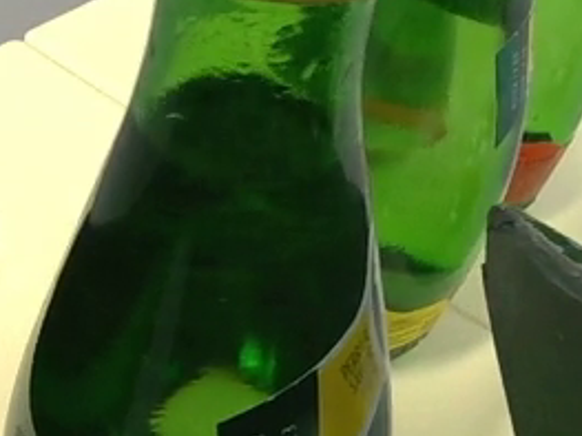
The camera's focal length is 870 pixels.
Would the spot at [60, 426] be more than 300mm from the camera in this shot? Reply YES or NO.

NO

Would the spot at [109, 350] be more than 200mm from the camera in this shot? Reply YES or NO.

NO

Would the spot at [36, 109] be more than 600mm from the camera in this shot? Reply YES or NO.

NO

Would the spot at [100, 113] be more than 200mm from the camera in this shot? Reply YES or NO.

YES

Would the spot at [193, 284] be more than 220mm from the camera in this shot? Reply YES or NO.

NO

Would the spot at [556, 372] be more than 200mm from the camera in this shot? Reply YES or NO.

NO

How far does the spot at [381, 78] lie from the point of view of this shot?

201mm.

